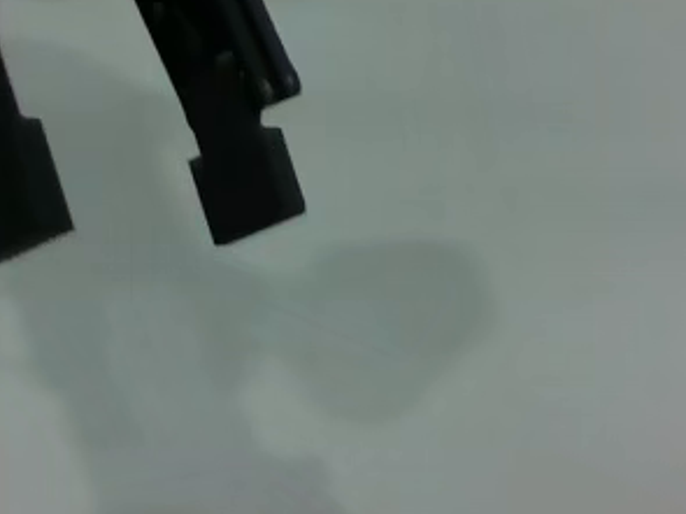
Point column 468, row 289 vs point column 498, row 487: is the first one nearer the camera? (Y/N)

N

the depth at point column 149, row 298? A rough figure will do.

0.46 meters, roughly.

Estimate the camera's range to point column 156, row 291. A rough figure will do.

Estimated at 0.47 meters.

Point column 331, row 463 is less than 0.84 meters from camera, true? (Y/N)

Y

